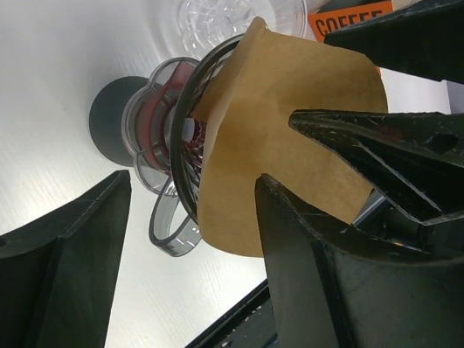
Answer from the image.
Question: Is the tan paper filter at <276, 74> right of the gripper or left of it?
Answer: right

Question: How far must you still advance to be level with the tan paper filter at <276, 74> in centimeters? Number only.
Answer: 3.0

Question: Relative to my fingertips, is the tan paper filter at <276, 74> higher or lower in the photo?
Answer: higher

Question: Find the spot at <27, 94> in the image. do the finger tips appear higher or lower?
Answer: lower

